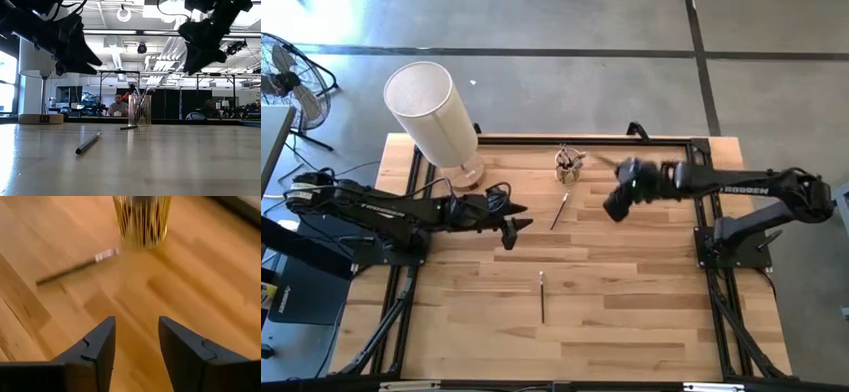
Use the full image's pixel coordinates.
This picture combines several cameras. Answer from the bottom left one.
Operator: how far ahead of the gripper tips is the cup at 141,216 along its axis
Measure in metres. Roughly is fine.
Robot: 0.16 metres
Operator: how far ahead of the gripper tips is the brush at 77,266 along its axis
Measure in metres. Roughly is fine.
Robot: 0.19 metres
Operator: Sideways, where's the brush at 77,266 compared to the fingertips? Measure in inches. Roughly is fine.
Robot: left 3 inches
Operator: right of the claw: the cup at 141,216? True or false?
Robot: true
